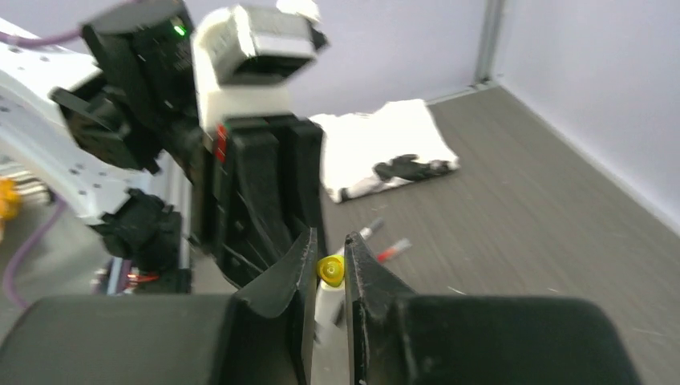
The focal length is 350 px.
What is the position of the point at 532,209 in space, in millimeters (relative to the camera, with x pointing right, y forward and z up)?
(303, 530, -20)

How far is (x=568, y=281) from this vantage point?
45.0 centimetres

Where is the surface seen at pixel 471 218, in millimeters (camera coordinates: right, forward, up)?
(211, 536, -34)

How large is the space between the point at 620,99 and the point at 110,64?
68.2 cm

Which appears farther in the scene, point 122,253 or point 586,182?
point 586,182

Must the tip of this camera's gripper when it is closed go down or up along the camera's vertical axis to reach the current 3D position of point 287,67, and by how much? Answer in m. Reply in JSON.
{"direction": "up", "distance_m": 0.085}

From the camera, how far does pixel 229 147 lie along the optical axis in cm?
17.5

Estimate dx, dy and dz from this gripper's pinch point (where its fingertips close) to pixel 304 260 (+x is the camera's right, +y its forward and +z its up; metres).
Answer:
(-0.007, -0.043, -0.001)

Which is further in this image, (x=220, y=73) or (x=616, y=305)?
(x=616, y=305)

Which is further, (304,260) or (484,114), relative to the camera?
(484,114)

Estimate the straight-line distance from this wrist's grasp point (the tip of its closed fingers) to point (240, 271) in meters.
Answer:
0.091

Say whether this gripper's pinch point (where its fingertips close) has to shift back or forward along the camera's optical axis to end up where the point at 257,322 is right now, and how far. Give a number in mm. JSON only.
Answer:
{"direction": "back", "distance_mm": 106}

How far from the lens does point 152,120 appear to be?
0.781 ft

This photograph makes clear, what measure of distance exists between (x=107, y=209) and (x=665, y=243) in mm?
743

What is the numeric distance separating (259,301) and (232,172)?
11.9cm

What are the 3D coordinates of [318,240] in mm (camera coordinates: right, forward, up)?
(-10, 202, -25)

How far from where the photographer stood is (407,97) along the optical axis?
2.825 feet

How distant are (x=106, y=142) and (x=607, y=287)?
22.42 inches

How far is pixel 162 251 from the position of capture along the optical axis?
0.537 meters

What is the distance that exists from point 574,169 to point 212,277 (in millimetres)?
612

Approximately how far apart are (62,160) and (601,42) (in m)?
0.786

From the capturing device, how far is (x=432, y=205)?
1.847 feet

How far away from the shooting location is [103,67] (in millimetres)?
213

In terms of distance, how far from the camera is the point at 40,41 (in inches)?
10.90

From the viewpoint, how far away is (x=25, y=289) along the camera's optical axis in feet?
1.881

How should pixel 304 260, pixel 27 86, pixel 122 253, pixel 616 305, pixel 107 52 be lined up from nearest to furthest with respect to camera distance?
pixel 304 260 < pixel 107 52 < pixel 27 86 < pixel 616 305 < pixel 122 253

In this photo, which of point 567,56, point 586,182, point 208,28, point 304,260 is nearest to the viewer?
point 304,260
